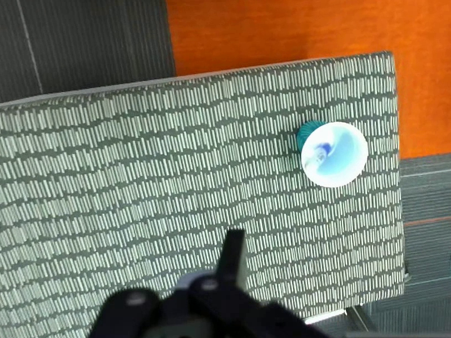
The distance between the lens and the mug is 60.3cm.
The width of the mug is 9.6cm.
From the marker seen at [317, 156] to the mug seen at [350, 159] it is 5.0cm.
